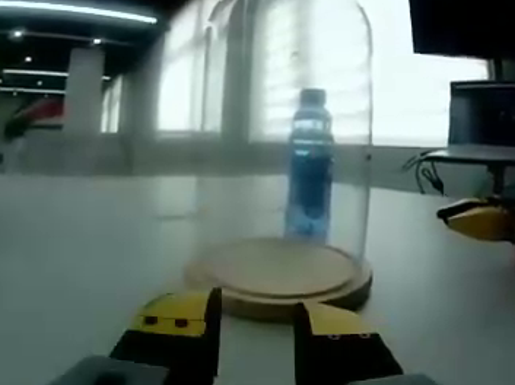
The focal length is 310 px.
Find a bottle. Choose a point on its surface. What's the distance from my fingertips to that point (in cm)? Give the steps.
Where the fingertips would meet: pixel (258, 278), depth ~ 12.4 cm
Bottle: pixel (310, 140), depth ~ 24.7 cm
Forward = object depth - fingertip depth = 24.7 - 12.4 = 12.3 cm
Right of the fingertips ~ 3.9 cm
Down from the fingertips ~ -6.5 cm
Total distance = sqrt(forward**2 + right**2 + down**2) = sqrt(12.3**2 + 3.9**2 + (-6.5)**2) = 14.4 cm
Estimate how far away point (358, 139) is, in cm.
25.2
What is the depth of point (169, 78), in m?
4.09
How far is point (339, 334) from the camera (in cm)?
8.3
